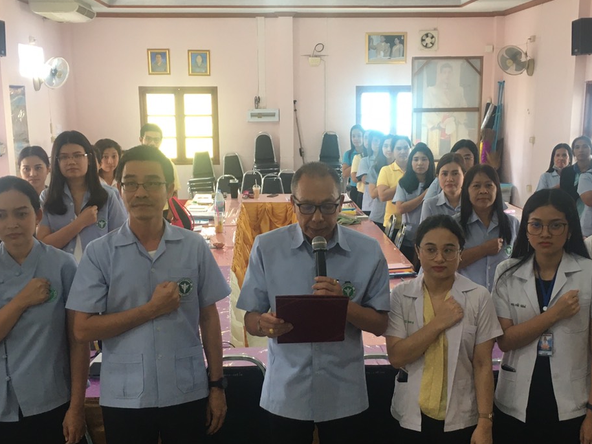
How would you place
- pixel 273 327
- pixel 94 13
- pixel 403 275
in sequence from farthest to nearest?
pixel 94 13 > pixel 403 275 > pixel 273 327

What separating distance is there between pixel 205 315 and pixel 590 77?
7.68 metres

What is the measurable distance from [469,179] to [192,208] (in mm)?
4088

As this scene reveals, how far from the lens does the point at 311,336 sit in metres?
2.18

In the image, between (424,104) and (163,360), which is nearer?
(163,360)

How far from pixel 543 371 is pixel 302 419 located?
86cm

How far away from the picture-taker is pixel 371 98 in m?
12.3

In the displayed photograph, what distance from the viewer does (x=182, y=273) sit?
7.92 ft

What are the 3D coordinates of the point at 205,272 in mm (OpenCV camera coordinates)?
(-320, 178, 2464)

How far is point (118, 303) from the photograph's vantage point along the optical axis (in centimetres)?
235

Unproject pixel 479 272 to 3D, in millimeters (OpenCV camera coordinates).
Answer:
(945, 262, 3577)

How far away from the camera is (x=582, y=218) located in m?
5.52

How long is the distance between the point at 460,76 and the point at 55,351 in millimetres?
10812

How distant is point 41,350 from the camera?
7.76 ft

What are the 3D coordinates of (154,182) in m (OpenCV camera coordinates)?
(-0.48, -0.13, 2.39)

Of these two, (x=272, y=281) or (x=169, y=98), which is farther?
(x=169, y=98)

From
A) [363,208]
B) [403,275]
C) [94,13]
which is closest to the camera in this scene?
[403,275]

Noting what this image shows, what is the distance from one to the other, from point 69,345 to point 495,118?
10344 millimetres

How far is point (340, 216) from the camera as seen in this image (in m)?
6.33

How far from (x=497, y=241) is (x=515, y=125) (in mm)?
8127

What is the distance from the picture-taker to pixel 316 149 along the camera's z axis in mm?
12465

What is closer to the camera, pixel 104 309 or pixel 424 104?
pixel 104 309

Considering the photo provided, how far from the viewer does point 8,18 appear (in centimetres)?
912
